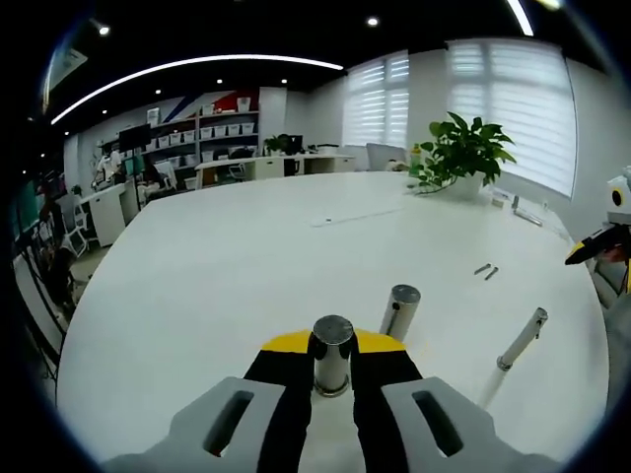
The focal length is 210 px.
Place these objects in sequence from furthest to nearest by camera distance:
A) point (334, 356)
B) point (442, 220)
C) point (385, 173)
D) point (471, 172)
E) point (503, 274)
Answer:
point (385, 173) > point (471, 172) > point (442, 220) > point (503, 274) > point (334, 356)

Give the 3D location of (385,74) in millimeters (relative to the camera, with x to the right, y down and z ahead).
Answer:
(939, -2769, 2582)

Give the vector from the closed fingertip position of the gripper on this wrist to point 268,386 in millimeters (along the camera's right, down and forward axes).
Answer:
(-24, -9, -59)

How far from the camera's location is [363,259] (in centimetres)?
28.0

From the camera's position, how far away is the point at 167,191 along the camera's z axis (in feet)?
10.26

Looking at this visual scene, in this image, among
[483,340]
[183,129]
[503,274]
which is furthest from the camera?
[183,129]

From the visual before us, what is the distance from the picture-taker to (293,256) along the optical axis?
11.05 inches

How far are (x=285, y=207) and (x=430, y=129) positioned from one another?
0.71 metres

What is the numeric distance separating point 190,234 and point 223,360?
0.29m

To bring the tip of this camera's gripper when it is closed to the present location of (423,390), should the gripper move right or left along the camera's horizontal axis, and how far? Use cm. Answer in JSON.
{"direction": "right", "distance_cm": 2.9}

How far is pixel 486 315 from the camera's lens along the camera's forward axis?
0.17m

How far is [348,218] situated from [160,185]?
4331mm

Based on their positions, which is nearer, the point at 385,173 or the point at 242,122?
the point at 385,173

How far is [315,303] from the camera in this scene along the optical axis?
201 millimetres

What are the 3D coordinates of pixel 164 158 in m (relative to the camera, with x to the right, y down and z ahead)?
(-3.708, -1.851, 3.333)

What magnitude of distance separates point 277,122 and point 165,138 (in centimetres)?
278.8

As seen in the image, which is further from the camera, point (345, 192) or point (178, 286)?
point (345, 192)

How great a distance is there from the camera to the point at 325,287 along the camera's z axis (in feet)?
0.74

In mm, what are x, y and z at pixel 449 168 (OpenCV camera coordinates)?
(452, -271, 667)

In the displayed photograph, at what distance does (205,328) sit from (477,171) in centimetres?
87.3

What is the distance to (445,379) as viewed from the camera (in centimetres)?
11.6

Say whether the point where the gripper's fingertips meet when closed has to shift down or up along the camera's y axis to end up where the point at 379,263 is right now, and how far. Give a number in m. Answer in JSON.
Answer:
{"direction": "up", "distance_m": 0.028}

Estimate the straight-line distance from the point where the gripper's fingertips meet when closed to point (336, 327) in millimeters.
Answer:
20

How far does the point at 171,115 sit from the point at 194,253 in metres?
5.42

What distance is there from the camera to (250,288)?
0.706ft

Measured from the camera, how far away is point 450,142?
0.70 m

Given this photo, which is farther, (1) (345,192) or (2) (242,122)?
(2) (242,122)
